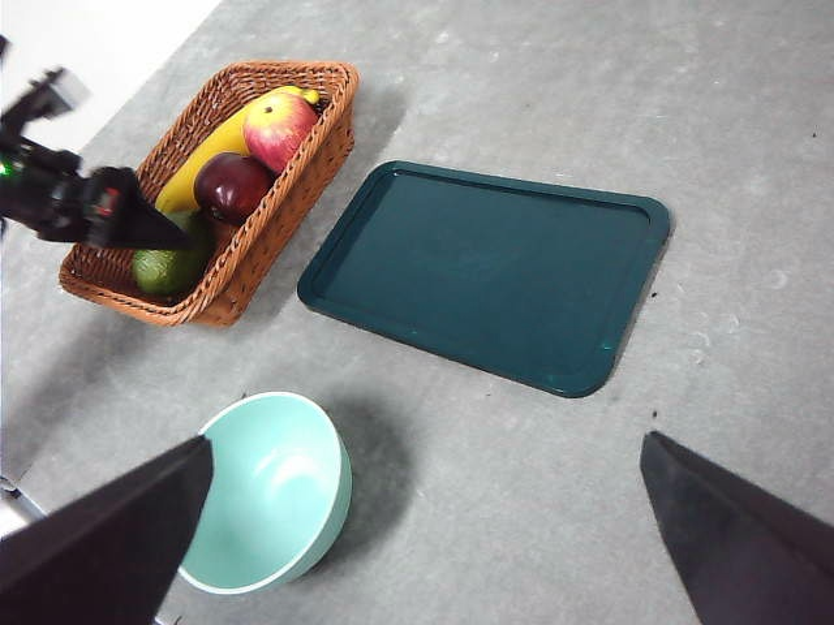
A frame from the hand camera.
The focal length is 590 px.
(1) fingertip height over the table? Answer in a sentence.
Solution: To bring its tips level with the table, the hand must descend 24.3 cm.
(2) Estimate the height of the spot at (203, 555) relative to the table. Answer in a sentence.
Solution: Measured up from the table, the spot at (203, 555) is at 4.3 cm.
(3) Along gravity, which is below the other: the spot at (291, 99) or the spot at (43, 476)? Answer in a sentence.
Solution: The one that's lower is the spot at (43, 476).
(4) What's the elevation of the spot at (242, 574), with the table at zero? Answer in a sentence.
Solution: The spot at (242, 574) is 3.4 cm above the table.
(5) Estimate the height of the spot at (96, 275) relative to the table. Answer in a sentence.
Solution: Measured up from the table, the spot at (96, 275) is at 4.0 cm.
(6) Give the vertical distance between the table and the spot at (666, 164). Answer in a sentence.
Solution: The spot at (666, 164) is 0.0 cm above the table.
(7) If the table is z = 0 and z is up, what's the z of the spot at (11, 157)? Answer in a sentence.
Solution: Measured up from the table, the spot at (11, 157) is at 18.8 cm.
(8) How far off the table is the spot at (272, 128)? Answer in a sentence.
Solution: The spot at (272, 128) is 7.3 cm above the table.
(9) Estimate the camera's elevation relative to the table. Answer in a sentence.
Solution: The lens's height over the table is 35.6 cm.
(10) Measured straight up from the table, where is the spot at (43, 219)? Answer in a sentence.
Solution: Measured up from the table, the spot at (43, 219) is at 15.0 cm.
